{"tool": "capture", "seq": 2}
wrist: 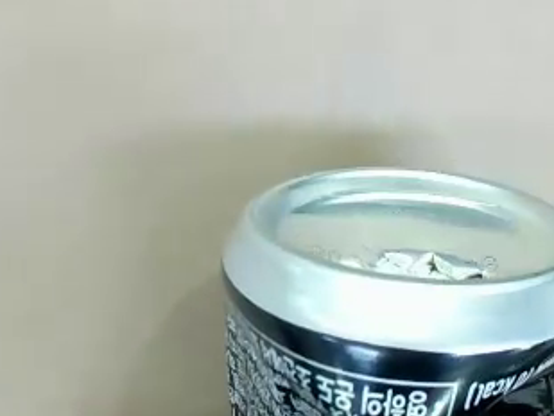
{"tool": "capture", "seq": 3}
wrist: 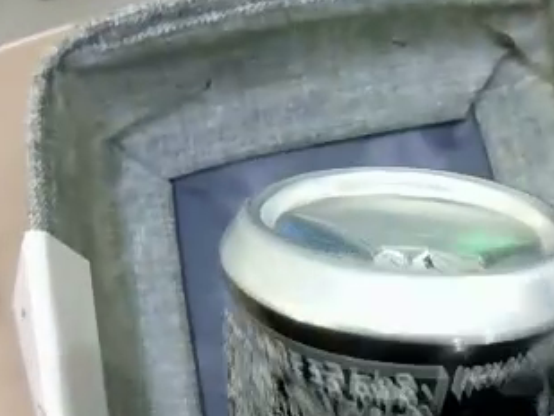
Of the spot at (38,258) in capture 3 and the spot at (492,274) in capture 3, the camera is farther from the spot at (38,258) in capture 3.
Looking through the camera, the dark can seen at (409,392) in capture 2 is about 77 mm away.
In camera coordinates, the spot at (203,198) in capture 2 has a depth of 121 mm.
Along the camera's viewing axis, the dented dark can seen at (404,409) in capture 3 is 79 mm out.
